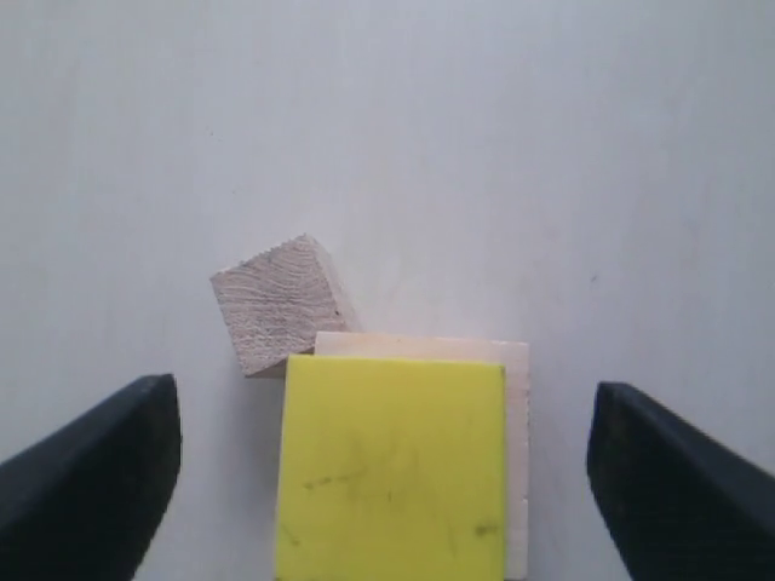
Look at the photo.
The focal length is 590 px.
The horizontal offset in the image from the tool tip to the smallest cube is 2 inches to the left.
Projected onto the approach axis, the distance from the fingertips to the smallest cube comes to 5 inches.
